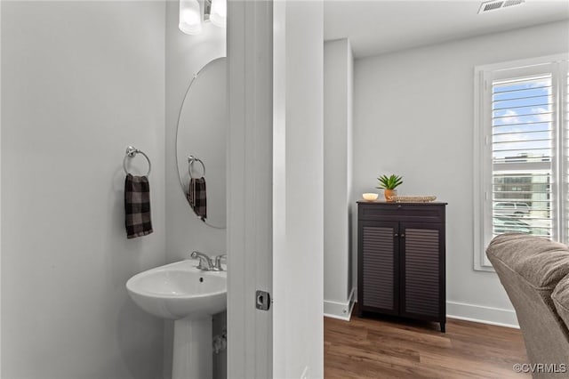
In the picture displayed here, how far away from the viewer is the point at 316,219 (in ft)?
4.36

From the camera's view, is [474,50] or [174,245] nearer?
[174,245]

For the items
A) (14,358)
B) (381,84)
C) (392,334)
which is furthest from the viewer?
(381,84)

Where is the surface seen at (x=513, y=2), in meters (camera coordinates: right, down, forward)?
(1.69, -1.38, 2.23)

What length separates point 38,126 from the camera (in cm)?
117

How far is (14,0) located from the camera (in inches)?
43.1

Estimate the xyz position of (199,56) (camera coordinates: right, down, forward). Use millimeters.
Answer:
(-464, -726, 1651)

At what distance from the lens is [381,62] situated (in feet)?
10.2

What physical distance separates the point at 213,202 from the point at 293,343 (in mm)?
828

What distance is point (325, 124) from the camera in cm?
291

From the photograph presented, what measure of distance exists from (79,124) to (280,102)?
103 centimetres

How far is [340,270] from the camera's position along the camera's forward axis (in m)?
2.85

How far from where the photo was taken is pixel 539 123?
8.28ft

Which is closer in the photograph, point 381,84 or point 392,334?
point 392,334

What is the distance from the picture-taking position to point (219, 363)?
155 cm

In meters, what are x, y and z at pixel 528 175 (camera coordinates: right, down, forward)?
(2.07, -0.12, 2.56)

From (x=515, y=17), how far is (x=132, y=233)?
10.5 ft

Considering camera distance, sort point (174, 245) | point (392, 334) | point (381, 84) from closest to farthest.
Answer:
point (174, 245) → point (392, 334) → point (381, 84)

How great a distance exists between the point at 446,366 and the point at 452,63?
2562 mm

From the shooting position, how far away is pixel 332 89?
288 centimetres

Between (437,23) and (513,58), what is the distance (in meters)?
0.76

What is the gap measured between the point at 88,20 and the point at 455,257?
3.22 metres

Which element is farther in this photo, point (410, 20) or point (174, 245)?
point (410, 20)
